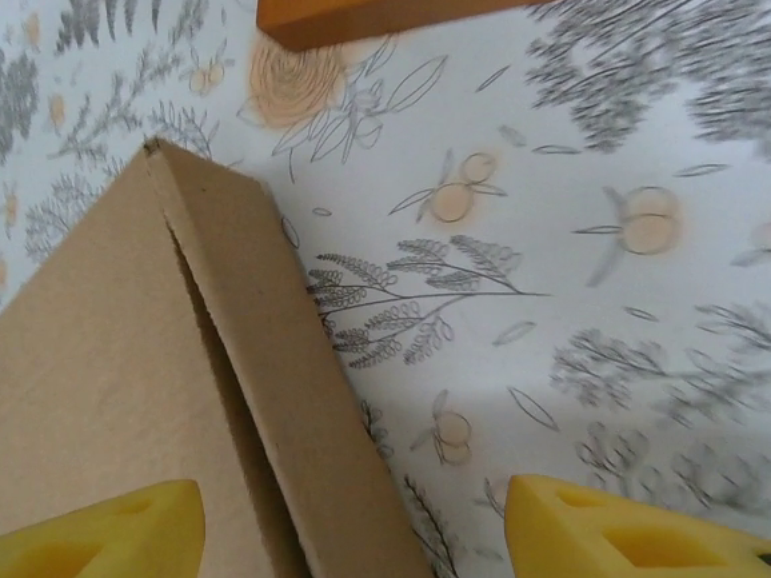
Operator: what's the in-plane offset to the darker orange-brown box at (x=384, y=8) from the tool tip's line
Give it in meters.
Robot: 0.009 right, then 0.085 up
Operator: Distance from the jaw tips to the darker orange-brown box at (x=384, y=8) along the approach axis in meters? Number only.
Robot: 0.091
